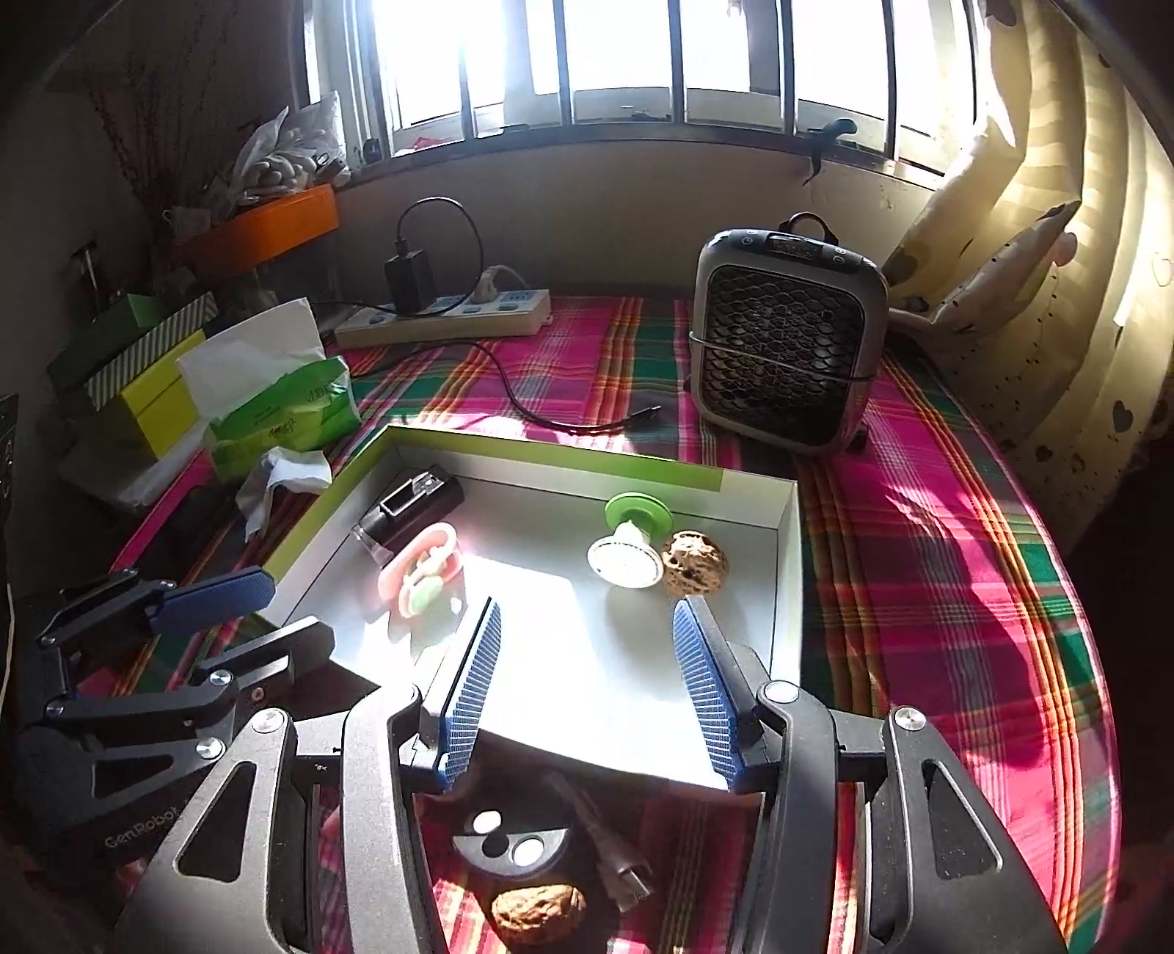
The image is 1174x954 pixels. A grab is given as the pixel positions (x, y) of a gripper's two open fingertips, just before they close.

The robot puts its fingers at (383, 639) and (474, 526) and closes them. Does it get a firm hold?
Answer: Yes

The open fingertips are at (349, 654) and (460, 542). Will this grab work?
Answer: No

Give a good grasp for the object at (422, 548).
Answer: [[372, 608], [476, 547]]

